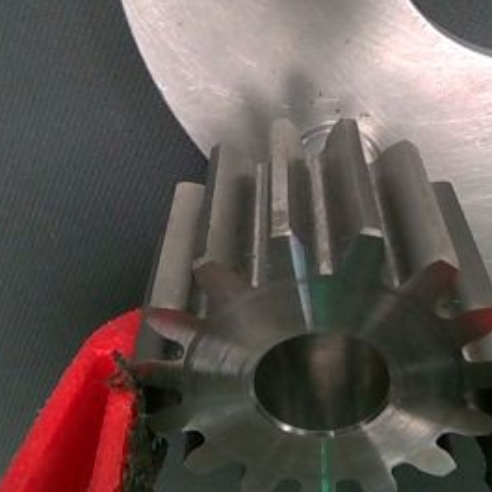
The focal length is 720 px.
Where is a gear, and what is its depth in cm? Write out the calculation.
Location: (322, 336)
Edges: (149, 385), (475, 251)
Size in the image = √((475 − 149)² + (385 − 251)²) = 352 px
Physical size ≈ 4.0 cm
Distance from the camera = focal length × physical size ÷ size in the image = 720 × 4.0 ÷ 352 = 8.2 cm
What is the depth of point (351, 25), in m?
0.11
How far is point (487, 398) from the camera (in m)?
0.08
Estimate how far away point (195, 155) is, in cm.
13.0
